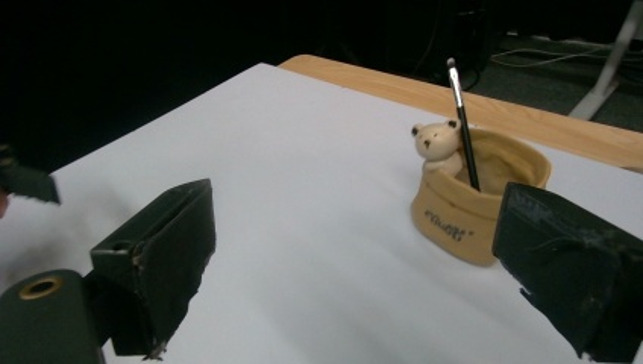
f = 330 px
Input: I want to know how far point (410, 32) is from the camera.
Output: 142.0 cm
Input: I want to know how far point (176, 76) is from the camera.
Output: 101.7 cm
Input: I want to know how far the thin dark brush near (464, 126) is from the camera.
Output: 21.9 cm
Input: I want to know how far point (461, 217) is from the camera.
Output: 22.4 cm
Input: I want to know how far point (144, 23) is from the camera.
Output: 89.4 cm
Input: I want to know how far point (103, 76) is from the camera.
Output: 84.7 cm
